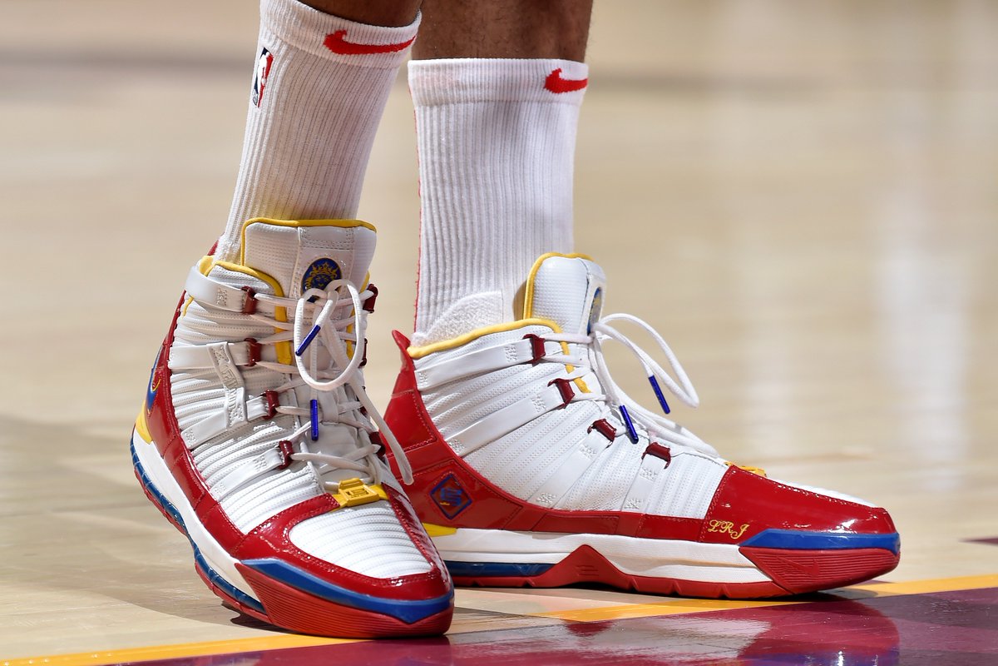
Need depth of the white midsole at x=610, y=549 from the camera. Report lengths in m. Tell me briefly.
The white midsole at x=610, y=549 sits about 1.4 meters away.
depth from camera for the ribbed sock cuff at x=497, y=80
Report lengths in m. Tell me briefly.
1.5 meters, roughly.
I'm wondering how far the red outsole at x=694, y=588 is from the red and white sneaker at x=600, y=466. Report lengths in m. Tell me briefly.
Estimated: 0.1 meters.
